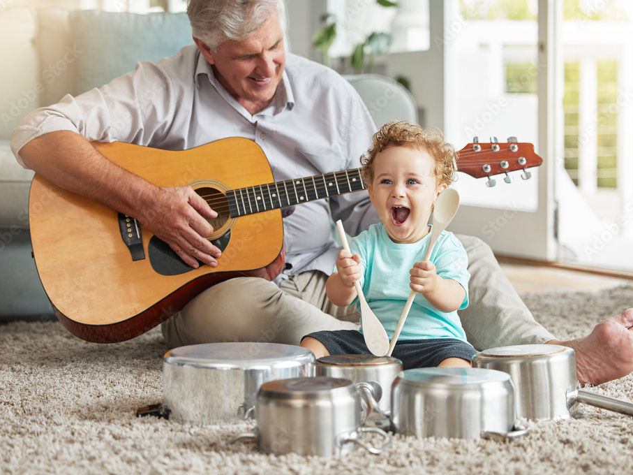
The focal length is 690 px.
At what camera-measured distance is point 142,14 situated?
205 centimetres

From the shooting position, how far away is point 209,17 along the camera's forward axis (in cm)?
127

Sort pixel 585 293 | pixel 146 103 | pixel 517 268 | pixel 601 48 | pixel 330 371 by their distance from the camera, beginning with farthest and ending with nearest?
pixel 601 48 > pixel 517 268 > pixel 585 293 > pixel 146 103 > pixel 330 371

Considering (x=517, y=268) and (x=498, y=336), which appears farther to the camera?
(x=517, y=268)

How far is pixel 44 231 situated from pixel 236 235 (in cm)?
34

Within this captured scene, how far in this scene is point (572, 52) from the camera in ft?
12.9

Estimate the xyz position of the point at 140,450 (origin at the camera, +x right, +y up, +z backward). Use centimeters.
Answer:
(-20, -24, -77)

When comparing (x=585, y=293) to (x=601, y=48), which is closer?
(x=585, y=293)

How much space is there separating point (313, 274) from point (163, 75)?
50 centimetres

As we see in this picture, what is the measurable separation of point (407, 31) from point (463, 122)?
593 mm

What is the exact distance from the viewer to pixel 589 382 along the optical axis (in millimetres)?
1016

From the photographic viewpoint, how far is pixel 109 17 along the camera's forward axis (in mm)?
2027

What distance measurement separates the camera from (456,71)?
3220 millimetres

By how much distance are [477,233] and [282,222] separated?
207 centimetres

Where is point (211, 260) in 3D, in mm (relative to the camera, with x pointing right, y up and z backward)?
(-184, -41, -1207)

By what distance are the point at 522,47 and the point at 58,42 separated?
1.83 metres

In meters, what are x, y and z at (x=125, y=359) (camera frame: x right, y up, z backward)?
(-0.37, -0.23, -1.32)

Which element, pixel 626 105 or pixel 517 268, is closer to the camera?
pixel 517 268

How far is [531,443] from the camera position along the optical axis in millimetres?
766

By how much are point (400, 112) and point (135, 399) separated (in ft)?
3.50

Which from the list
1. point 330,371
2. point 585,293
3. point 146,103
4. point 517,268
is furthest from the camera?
point 517,268

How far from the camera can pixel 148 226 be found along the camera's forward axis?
1.21 metres

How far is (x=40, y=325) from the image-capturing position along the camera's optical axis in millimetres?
1672
